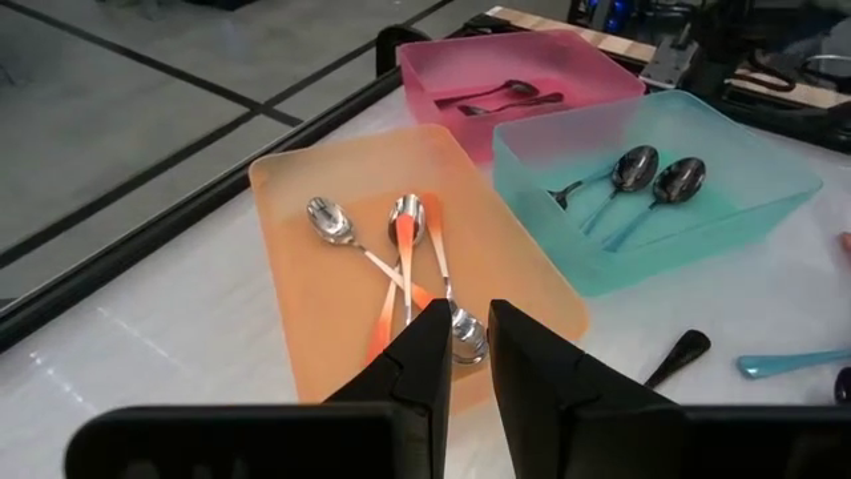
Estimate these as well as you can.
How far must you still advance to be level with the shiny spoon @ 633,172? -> About 14.0 in, forward only.
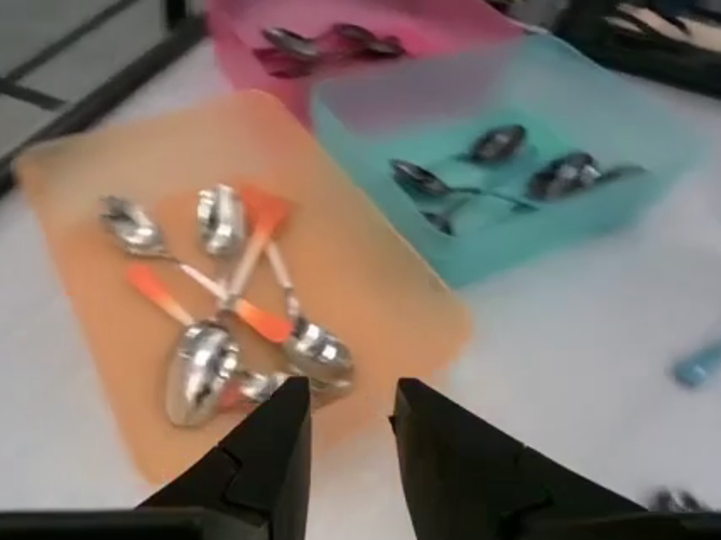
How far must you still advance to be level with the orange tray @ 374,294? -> About 10.0 in, forward only.
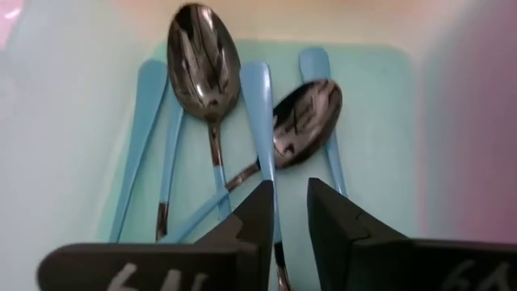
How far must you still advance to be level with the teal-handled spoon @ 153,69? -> About 3.1 in, forward only.
